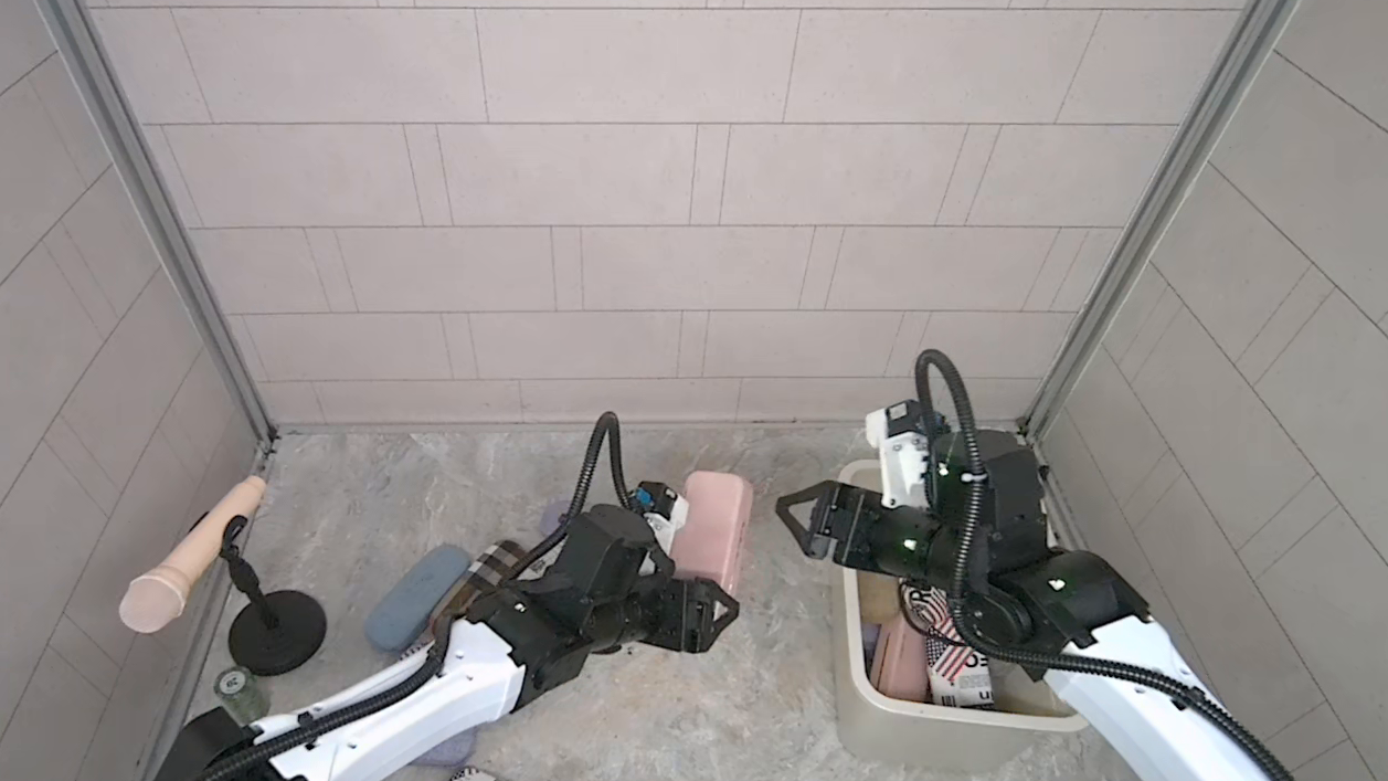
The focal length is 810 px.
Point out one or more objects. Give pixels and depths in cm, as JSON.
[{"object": "green small object", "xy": [235, 686], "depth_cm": 87.5}, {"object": "black microphone stand", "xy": [274, 634], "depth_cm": 96.9}]
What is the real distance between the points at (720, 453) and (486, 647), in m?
0.695
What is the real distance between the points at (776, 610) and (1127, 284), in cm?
61.1
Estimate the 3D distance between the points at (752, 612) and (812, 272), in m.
0.449
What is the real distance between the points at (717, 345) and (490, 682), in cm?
73.5
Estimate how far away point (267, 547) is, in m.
1.078
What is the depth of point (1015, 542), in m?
0.557
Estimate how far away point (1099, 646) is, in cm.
49.7
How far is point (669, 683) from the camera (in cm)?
95.6
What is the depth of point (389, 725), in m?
0.490
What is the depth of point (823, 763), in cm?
89.7
